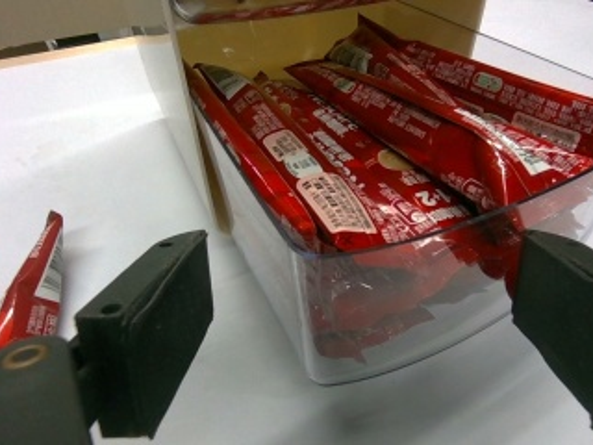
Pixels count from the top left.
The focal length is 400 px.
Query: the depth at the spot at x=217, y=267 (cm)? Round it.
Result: around 19 cm
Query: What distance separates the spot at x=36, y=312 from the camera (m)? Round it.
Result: around 0.16 m
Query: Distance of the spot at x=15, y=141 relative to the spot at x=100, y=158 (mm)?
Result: around 66 mm
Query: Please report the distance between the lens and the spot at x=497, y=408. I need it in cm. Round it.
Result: around 13 cm
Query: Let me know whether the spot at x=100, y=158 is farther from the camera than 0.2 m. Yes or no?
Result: yes
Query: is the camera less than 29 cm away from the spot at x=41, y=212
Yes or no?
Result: yes
